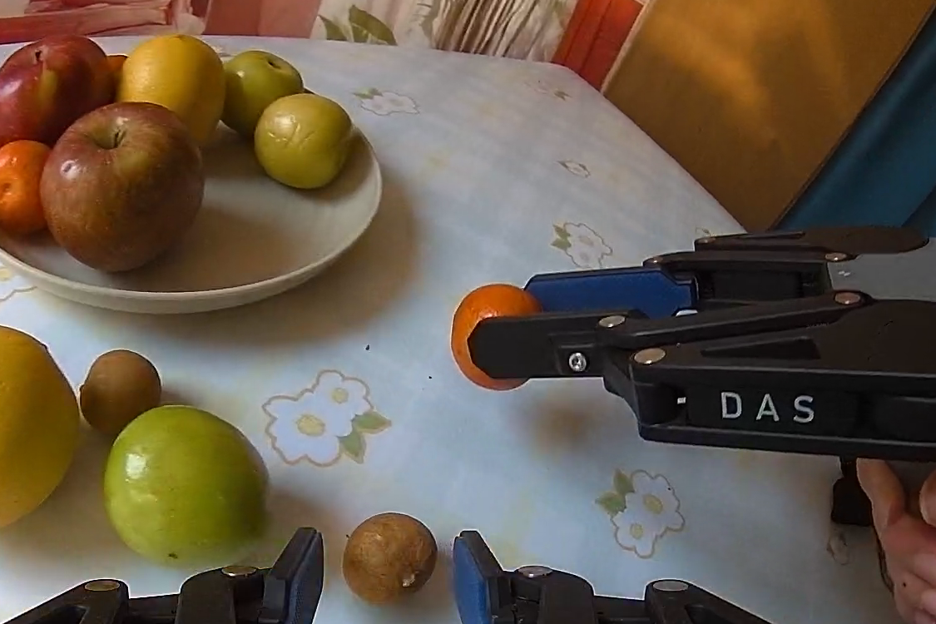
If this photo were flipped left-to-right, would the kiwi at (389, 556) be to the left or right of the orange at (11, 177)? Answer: left
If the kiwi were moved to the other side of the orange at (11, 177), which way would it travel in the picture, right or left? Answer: left
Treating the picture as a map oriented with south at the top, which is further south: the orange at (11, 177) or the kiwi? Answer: the orange
